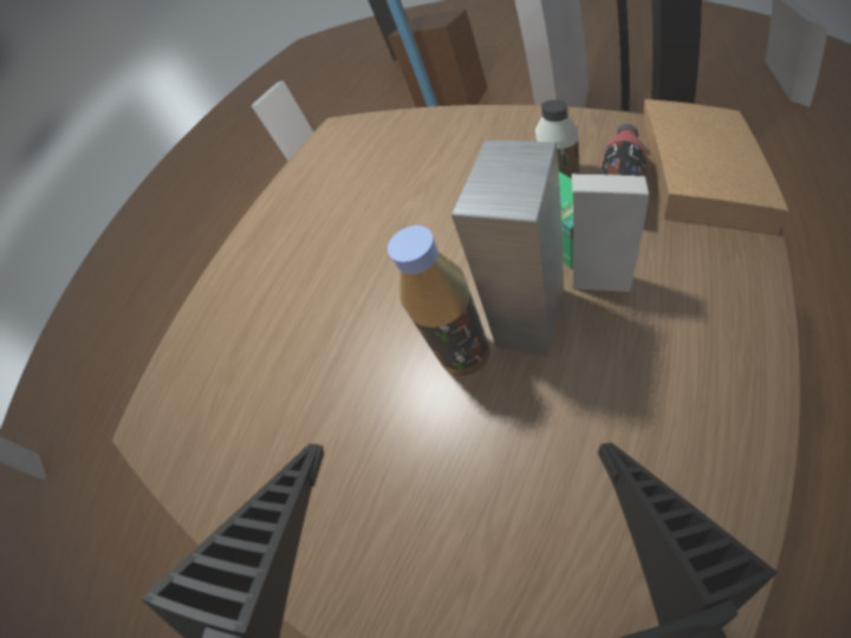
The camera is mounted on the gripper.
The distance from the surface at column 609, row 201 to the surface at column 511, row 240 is 10.6 cm.
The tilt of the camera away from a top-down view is 36 degrees.
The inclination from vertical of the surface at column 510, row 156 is 90 degrees.
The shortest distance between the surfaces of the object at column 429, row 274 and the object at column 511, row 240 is 0.6 cm.
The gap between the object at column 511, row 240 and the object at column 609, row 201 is 0.9 cm.
